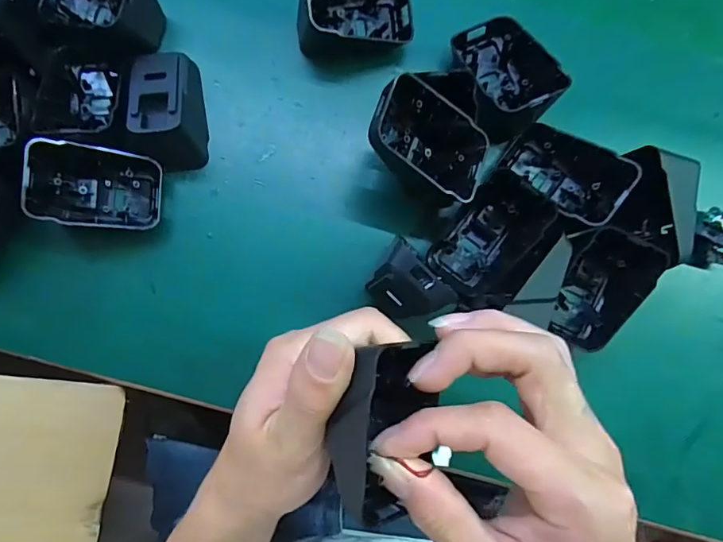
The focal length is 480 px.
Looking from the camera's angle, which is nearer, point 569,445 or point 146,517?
point 569,445

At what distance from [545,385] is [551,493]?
37mm

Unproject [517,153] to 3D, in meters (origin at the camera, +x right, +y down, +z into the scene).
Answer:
(0.096, -0.073, 0.314)

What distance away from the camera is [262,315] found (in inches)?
11.88

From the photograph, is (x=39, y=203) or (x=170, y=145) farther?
(x=170, y=145)

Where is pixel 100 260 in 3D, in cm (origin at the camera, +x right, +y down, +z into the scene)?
(-16.1, -0.7, 28.4)

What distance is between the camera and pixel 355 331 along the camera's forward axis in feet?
0.676

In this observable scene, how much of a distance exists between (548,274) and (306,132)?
16.5cm

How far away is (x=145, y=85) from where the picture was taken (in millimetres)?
268

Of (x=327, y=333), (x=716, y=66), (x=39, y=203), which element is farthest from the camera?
(x=716, y=66)

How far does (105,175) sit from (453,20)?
25.2 centimetres

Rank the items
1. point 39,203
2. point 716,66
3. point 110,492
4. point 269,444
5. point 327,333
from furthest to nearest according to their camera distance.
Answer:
point 716,66, point 110,492, point 39,203, point 269,444, point 327,333

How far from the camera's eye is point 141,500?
28.9 centimetres

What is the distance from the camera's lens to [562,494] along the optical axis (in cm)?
16.3

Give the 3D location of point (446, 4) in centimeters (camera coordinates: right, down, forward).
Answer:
(5.6, -18.2, 34.4)

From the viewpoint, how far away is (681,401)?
315mm

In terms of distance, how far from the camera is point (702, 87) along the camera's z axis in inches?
13.58

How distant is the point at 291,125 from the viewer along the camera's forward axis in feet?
0.987

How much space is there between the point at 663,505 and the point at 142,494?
12.84 inches

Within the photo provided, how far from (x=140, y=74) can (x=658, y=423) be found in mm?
377

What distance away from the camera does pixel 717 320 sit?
12.73 inches

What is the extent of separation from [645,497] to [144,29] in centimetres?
41.8

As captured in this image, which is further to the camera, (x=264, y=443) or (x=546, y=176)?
(x=546, y=176)
